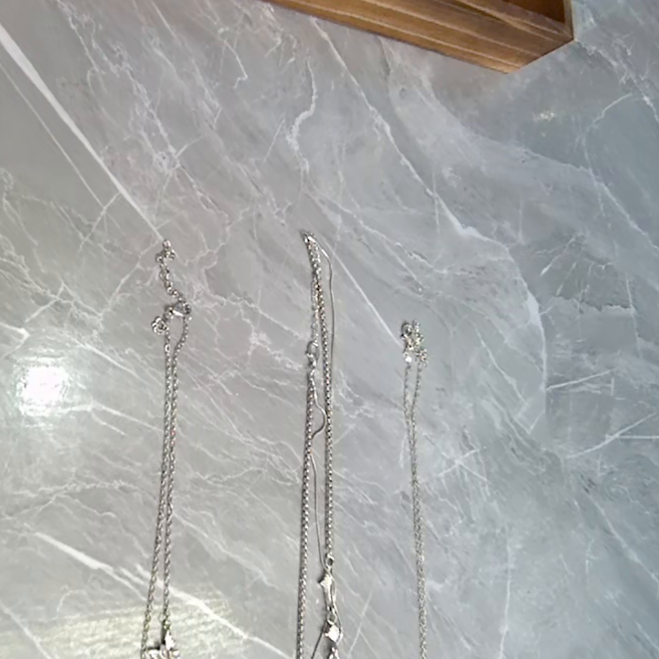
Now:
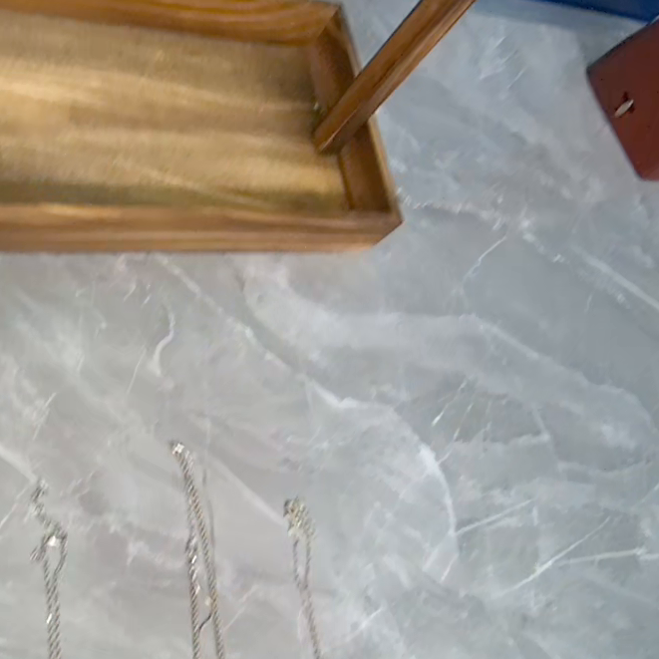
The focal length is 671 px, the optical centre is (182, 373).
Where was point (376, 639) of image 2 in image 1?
[466, 479]
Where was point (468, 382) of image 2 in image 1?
[575, 239]
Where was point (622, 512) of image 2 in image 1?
out of view
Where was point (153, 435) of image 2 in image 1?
[284, 218]
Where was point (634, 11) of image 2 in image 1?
out of view
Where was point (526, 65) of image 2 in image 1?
out of view
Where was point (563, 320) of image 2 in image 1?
out of view
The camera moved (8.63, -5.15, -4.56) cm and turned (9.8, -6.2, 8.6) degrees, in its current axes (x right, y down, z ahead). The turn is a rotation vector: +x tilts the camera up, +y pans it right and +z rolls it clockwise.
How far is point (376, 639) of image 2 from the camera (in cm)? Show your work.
Match in image 1: (466, 479)
Lens distortion: small, but non-square pixels can throw off triangulation
Estimated depth ~ 35.5 cm
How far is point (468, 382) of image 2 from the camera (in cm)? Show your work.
Match in image 1: (575, 239)
Lens distortion: small, but non-square pixels can throw off triangulation
Estimated depth ~ 42.9 cm
